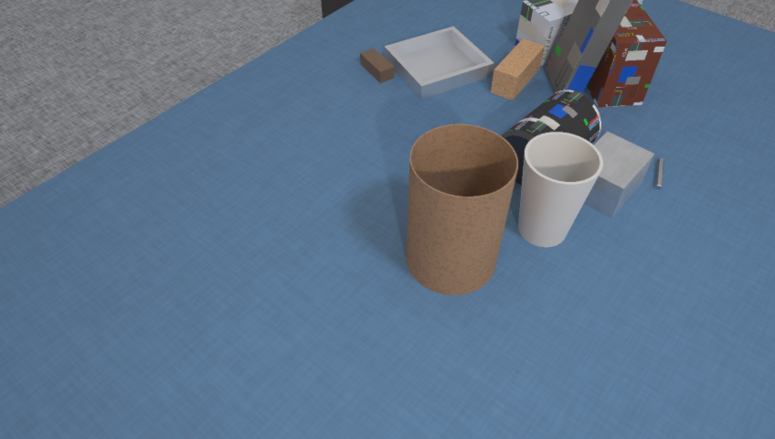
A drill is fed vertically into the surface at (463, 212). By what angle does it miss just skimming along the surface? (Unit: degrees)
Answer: about 0°
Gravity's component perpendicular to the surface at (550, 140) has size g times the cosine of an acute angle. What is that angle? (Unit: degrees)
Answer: about 84°
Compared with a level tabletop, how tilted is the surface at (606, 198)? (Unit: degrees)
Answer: about 90°
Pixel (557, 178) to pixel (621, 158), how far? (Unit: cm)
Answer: about 8.6 cm
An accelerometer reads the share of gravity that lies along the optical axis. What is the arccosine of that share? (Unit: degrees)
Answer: about 42°
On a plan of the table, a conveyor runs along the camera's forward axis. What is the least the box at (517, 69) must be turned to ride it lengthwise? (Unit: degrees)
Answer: about 33°
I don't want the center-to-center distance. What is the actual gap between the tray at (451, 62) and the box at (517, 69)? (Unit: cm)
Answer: about 1.5 cm
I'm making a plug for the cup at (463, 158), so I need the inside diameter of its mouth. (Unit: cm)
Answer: about 9.1 cm
